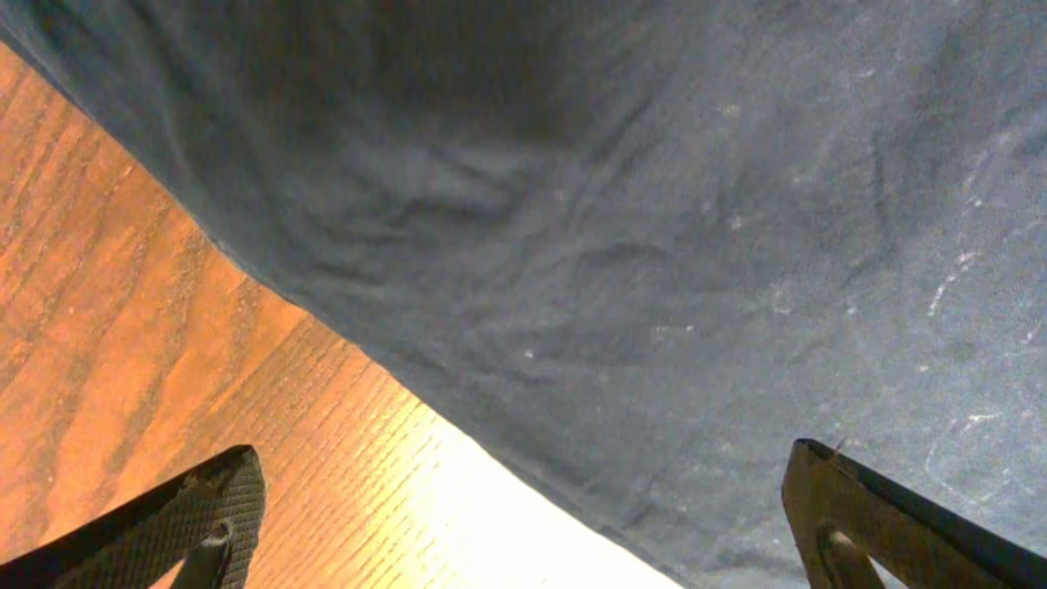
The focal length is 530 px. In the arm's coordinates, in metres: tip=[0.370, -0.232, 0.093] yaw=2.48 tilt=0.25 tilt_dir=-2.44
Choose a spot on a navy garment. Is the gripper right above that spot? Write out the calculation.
Navy garment: at (660, 218)
Where the gripper would land: (505, 340)
Gap right in the image ~ 0.052 m
Gap up in the image ~ 0.044 m
Image right, in the arm's axes = (cos(yaw), sin(yaw)) = (cos(2.48), sin(2.48)) = (-0.789, 0.614)
Image up, in the arm's axes = (-sin(yaw), cos(yaw)) = (-0.614, -0.789)
Move = gap right * image right + gap up * image up = 0.052 * (-0.789, 0.614) + 0.044 * (-0.614, -0.789) = (-0.068, -0.003) m
New position = tip + move = (0.370, -0.232) + (-0.068, -0.003) = (0.302, -0.235) m
Distance to move = sqrt((-0.068)**2 + (-0.003)**2) = 0.068 m
Lined up (within 0.02 m)? 0.068 >= 0.02, so no
